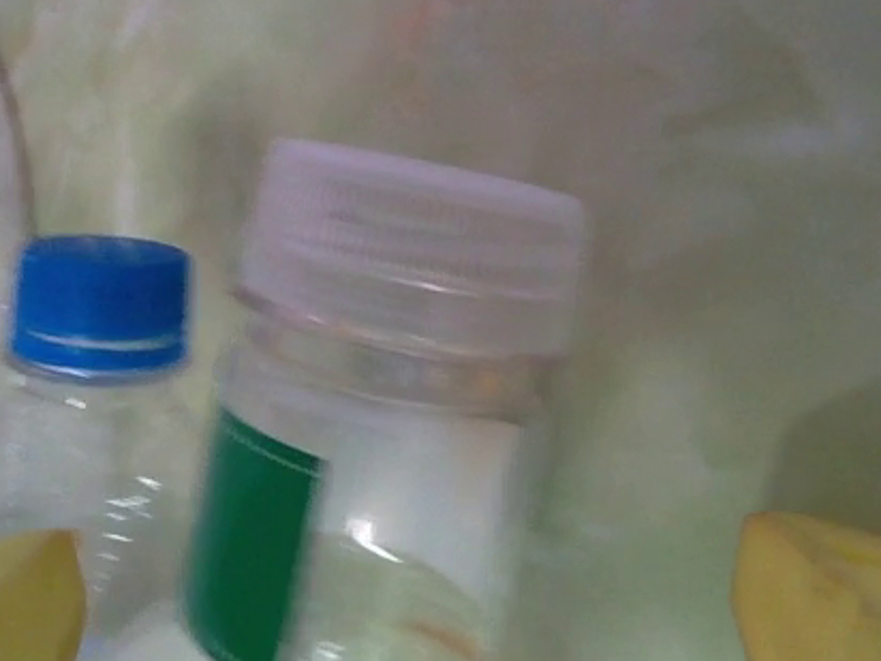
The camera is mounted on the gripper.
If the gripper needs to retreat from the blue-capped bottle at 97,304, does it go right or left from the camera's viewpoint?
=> right
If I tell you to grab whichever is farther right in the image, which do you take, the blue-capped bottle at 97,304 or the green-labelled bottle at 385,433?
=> the green-labelled bottle
